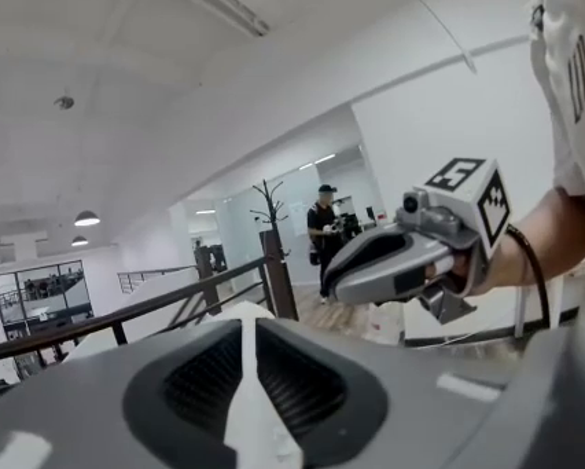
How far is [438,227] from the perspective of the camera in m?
0.18

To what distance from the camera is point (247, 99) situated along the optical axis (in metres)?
2.00

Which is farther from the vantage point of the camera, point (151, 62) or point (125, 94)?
point (125, 94)

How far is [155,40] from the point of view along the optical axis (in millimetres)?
1384

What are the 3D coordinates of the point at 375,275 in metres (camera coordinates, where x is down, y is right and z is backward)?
(0.034, 0.068, -0.168)

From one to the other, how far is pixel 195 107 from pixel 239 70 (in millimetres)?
880

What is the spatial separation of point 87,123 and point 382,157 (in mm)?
4000

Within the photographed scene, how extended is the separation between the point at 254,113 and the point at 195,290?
1878 millimetres

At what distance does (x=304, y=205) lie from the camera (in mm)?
4072

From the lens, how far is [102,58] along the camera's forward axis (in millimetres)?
1192

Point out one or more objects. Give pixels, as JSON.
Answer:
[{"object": "white clothing", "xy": [265, 435]}]

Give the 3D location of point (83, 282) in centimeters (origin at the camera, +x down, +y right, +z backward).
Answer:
(176.9, -676.1, -463.1)

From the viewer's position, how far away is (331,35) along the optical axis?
57.45 inches

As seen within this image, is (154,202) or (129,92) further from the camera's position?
(154,202)

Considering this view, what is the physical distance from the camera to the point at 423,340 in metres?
1.66

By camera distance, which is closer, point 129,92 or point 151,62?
point 151,62

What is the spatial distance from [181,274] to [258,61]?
10.085 feet

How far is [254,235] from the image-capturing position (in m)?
4.63
